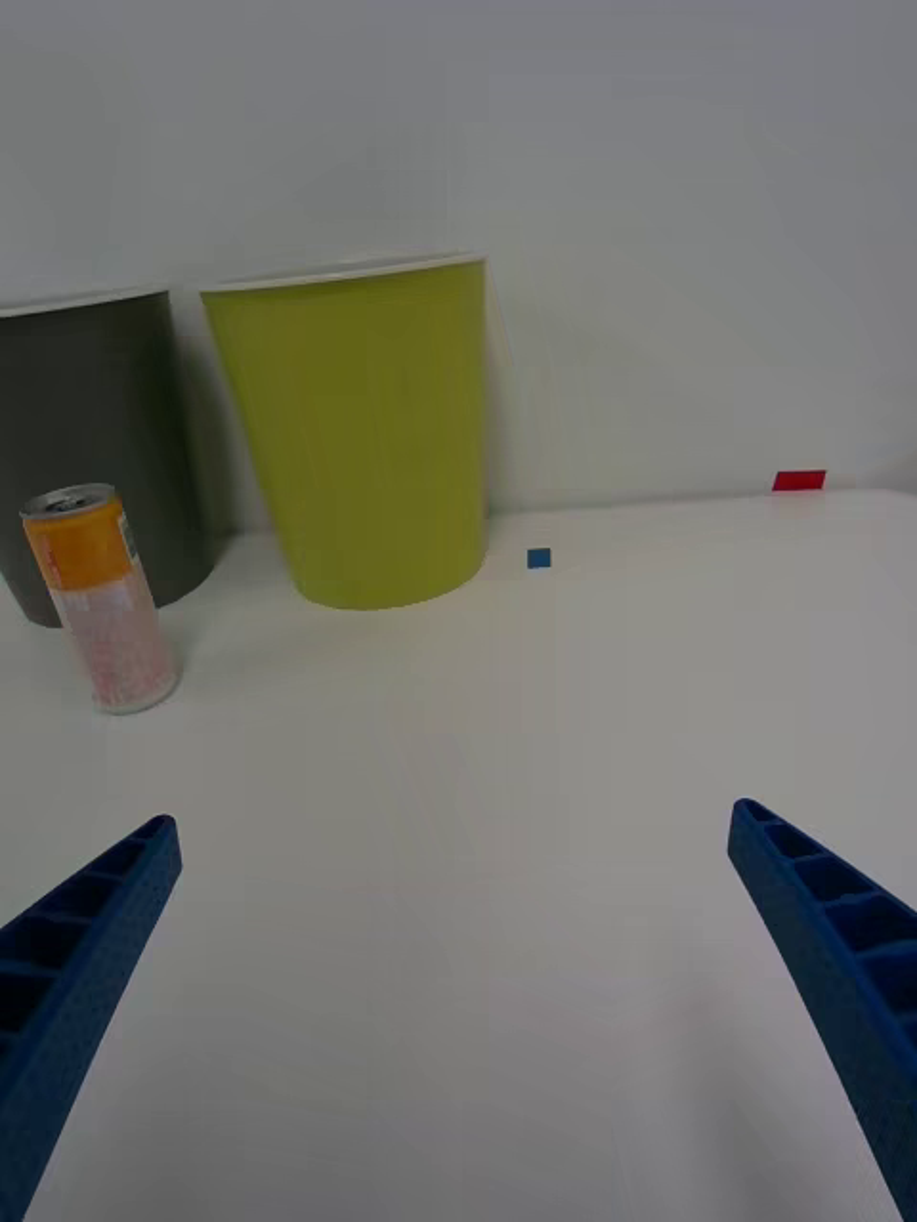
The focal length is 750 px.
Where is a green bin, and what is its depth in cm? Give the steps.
Position in the image: (363, 432)
Endpoints: (341, 274), (399, 607)
Size in the image = sqrt((399 - 341)^2 + (607 - 274)^2) = 338 px
True size: about 22.9 cm
Distance = focal length * true size / size in the image = 750 * 22.9 / 338 = 50.8 cm
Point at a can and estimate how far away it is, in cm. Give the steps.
Position in the image: (102, 596)
Endpoints: (63, 489), (140, 711)
Size in the image = sqrt((140 - 63)^2 + (711 - 489)^2) = 235 px
True size: about 14.0 cm
Distance = focal length * true size / size in the image = 750 * 14.0 / 235 = 44.7 cm
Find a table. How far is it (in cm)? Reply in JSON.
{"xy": [572, 800], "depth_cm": 35.9}
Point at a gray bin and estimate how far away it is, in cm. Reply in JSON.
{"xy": [98, 440], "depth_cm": 51.3}
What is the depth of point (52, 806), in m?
0.392
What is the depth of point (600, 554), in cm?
60.3
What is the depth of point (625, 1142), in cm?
22.7
